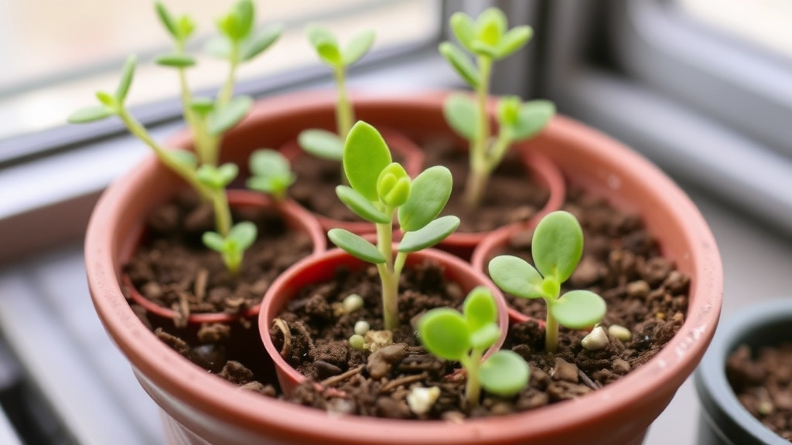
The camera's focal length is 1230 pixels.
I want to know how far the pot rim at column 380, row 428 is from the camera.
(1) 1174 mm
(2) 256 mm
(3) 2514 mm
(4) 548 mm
2
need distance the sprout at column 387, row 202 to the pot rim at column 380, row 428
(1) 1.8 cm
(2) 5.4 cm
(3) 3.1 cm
2
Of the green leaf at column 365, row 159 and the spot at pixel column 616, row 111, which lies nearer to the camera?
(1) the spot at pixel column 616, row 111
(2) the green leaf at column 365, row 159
2
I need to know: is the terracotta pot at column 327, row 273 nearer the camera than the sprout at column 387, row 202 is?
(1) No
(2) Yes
1
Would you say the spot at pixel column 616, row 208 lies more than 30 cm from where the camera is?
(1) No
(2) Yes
2
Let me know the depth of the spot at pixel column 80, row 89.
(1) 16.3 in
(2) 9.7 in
1
